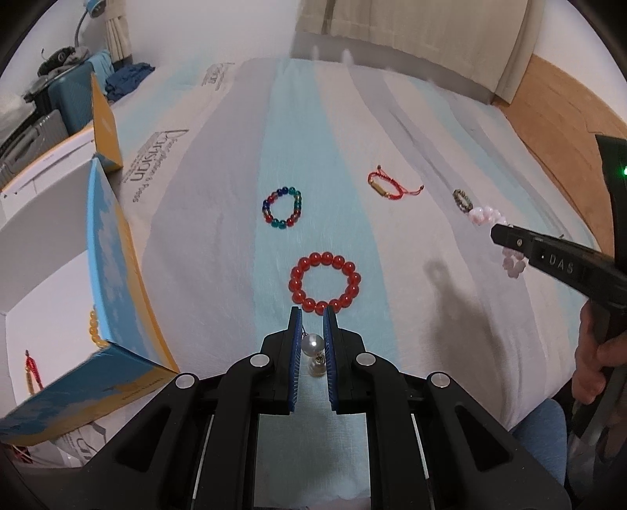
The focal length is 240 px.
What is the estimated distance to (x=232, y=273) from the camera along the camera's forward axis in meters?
0.251

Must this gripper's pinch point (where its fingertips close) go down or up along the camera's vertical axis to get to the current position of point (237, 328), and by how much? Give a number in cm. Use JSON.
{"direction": "down", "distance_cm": 3.4}

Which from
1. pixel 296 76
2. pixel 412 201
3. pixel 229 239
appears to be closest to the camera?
pixel 229 239

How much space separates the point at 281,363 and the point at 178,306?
0.190 metres

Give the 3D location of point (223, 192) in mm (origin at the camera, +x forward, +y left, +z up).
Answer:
(321, 126, 93)

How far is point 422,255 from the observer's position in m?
0.300

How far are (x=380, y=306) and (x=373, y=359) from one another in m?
0.187

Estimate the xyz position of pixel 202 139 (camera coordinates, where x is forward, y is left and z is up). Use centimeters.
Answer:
(41.1, 22.3, 24.1)

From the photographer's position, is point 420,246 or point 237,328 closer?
point 237,328

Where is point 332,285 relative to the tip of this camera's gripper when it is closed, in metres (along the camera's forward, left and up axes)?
(0.130, -0.023, 0.004)

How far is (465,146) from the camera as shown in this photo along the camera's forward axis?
59.1 cm

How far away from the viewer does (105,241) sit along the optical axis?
0.479ft

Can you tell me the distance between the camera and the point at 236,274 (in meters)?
0.251

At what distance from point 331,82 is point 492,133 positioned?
74.8cm

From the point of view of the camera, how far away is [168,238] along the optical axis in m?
0.262

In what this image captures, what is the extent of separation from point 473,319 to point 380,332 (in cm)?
13.9

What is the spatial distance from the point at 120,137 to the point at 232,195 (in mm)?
458

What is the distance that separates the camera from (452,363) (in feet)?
0.732

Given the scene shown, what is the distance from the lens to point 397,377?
0.065 m

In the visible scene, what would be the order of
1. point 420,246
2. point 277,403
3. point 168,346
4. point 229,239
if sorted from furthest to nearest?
point 420,246 > point 229,239 > point 168,346 > point 277,403

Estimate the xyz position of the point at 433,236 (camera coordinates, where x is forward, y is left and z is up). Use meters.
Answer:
(0.322, -0.179, 0.030)

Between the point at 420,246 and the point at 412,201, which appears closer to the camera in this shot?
the point at 420,246

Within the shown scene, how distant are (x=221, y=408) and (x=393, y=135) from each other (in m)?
0.618

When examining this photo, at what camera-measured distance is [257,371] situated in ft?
0.232

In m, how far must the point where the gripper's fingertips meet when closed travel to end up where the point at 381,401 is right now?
0.078

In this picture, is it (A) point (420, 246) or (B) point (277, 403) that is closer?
(B) point (277, 403)

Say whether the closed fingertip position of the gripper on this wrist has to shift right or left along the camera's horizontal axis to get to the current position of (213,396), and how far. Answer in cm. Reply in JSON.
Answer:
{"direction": "left", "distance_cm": 3.1}
